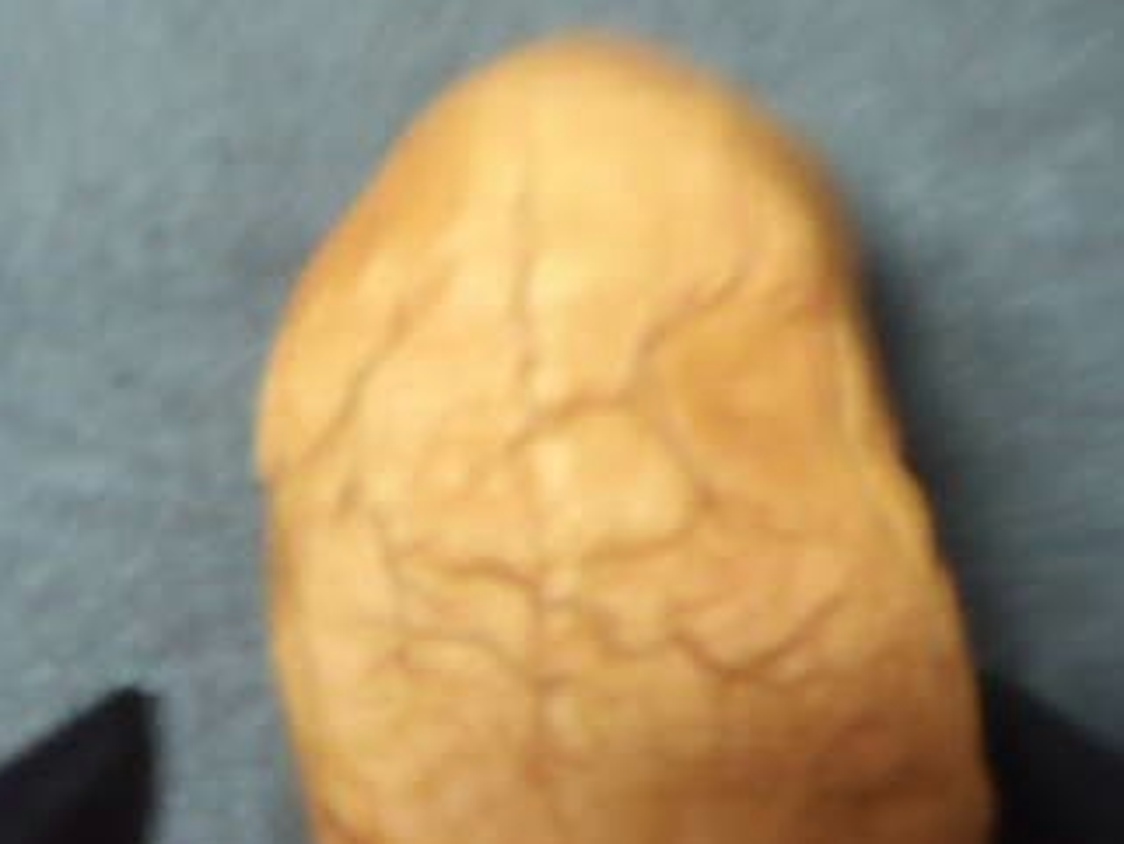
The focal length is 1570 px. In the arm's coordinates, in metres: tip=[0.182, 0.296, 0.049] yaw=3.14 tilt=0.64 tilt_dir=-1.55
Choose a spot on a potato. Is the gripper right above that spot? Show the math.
Potato: at (618, 646)
Going straight down, the gripper lands at: (566, 734)
Error right in the image: about 0.003 m
Error up in the image: about 0.005 m
Image right, in the arm's axes = (cos(yaw), sin(yaw)) = (cos(3.14), sin(3.14)) = (-1.000, 0.002)
Image up, in the arm's axes = (-sin(yaw), cos(yaw)) = (-0.002, -1.000)
Move = error right * image right + error up * image up = 0.003 * (-1.000, 0.002) + 0.005 * (-0.002, -1.000) = (-0.003, -0.005) m
New position = tip + move = (0.182, 0.296) + (-0.003, -0.005) = (0.179, 0.291) m
Length of the move = sqrt((-0.003)^2 + (-0.005)^2) = 0.006 m
Lined up (within 0.02 m)? 0.006 < 0.02, so yes
